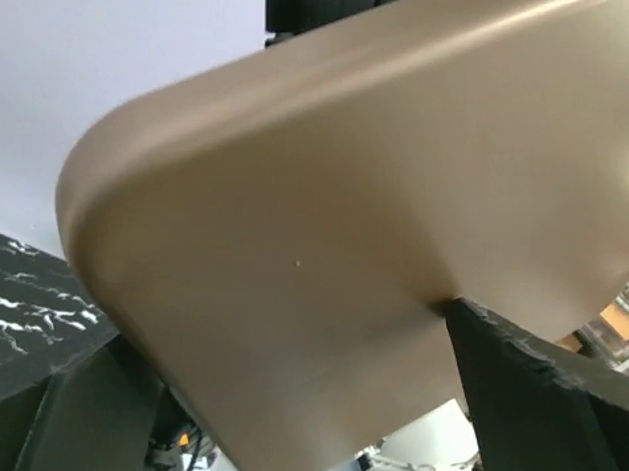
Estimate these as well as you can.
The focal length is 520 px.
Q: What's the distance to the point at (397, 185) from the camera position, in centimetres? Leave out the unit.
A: 10.4
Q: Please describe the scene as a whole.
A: A smooth, bronze-coloured object with a rounded corner fills most of the view, with dark gripper fingers at the lower left and lower right. Behind it are a plain pale area at the upper left and a black surface with white veins at the left. Assorted items are partly visible along the lower and right edges.
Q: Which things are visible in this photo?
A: The photo shows a large bronze-coloured object with a rounded corner, dark gripper fingers, a black surface with white marbling, a pale plain surface, and some partly hidden clutter.
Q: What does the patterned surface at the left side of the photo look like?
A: Black with white, marble-like veins.
